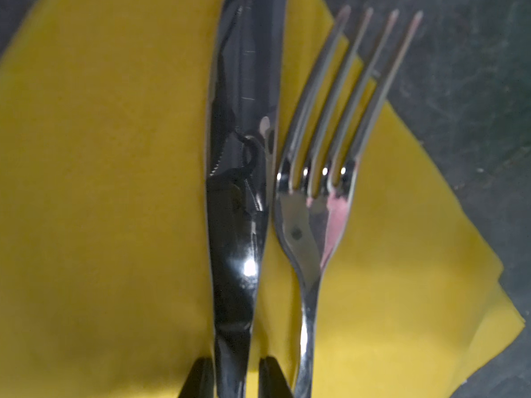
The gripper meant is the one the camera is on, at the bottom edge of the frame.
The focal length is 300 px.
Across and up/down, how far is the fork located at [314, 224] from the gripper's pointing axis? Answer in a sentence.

To line the gripper up with the fork located at [314, 224] in its own frame, it should move 0.9 inches to the right and 1.8 inches up.

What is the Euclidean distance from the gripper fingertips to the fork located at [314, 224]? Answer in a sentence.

The gap between the jaw tips and the fork located at [314, 224] is about 2.1 inches.

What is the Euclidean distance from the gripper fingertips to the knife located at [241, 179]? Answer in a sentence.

The gap between the jaw tips and the knife located at [241, 179] is about 2.4 inches.

